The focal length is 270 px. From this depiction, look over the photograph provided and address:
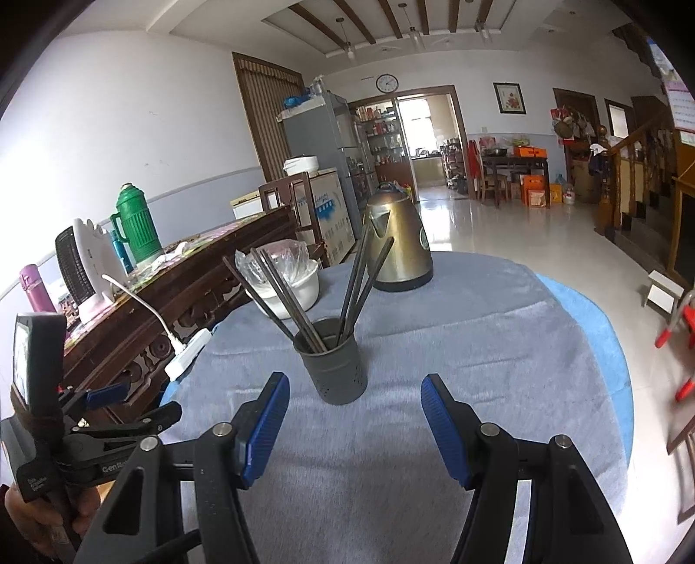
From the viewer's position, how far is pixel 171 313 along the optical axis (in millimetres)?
545

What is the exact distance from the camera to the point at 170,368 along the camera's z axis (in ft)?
1.518

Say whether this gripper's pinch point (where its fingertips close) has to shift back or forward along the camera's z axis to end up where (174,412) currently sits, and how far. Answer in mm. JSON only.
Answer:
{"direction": "forward", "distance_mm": 49}

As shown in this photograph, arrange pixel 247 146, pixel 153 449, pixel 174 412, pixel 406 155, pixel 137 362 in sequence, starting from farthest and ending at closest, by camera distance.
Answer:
1. pixel 406 155
2. pixel 247 146
3. pixel 137 362
4. pixel 174 412
5. pixel 153 449

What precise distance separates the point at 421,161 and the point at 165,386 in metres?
5.099

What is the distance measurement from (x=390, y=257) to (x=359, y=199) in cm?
265.4

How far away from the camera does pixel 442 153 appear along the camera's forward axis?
402.4cm

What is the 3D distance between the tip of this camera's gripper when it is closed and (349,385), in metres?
0.228

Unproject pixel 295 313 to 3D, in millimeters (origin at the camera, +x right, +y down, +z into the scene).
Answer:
(-77, 11, 360)

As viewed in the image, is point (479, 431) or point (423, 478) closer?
point (479, 431)

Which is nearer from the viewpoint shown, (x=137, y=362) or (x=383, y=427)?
(x=383, y=427)

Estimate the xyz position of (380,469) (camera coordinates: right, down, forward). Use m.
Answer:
(0.032, 0.186, 0.262)

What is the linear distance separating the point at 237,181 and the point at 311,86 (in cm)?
149.3

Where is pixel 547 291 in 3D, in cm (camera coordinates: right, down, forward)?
(40.5, -2.9, 44.4)

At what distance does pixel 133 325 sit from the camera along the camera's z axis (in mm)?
443

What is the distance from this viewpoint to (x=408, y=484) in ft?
0.776

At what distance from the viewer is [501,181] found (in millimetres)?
3419

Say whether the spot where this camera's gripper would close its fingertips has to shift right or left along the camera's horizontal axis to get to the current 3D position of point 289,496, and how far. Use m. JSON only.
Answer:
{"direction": "left", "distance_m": 0.074}

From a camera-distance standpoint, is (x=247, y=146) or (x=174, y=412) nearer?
(x=174, y=412)

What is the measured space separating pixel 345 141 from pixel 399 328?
298.7cm

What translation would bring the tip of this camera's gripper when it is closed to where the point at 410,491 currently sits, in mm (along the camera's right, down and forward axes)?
(61, 161, 100)

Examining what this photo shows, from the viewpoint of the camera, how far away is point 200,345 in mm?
559

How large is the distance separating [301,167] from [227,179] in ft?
2.176

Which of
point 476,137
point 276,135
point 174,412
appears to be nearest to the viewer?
point 174,412

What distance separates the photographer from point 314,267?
60.8cm

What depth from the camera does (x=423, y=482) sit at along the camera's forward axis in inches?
9.22

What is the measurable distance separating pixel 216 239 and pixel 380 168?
4.141 m
